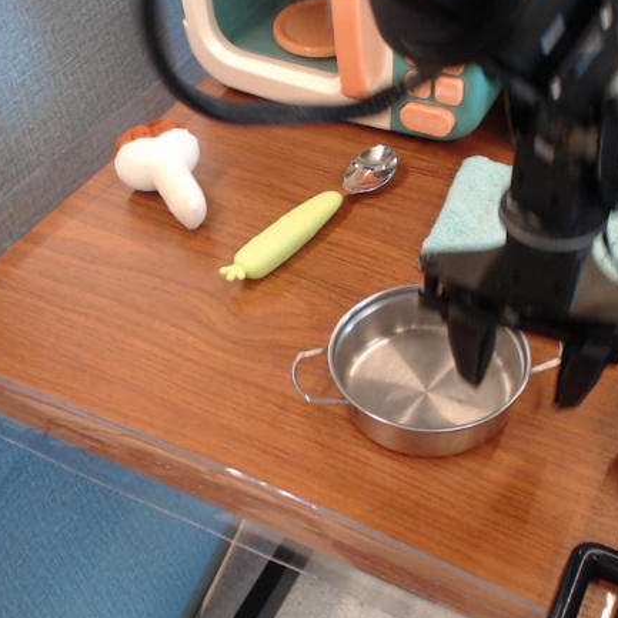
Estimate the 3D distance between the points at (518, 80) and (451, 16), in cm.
4.5
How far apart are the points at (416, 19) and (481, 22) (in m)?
0.017
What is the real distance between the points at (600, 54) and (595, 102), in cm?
1.7
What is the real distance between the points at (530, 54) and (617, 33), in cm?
2.9
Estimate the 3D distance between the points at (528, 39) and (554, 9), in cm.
1.0
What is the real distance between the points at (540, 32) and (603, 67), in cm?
2.8
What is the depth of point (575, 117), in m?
0.256
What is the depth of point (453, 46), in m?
0.206
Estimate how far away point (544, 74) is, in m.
0.240
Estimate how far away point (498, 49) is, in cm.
20.4
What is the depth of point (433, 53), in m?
0.214
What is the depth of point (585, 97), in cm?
25.1
